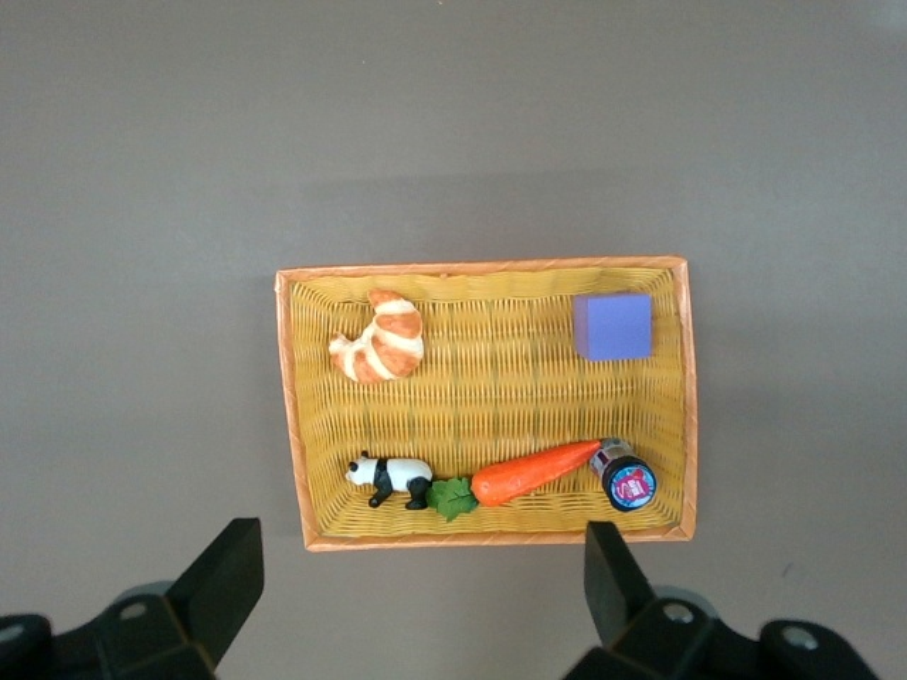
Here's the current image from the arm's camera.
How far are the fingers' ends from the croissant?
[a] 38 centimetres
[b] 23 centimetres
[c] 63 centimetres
a
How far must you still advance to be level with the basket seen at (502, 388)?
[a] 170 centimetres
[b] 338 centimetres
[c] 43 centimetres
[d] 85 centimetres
c
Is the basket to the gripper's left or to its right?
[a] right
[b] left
a
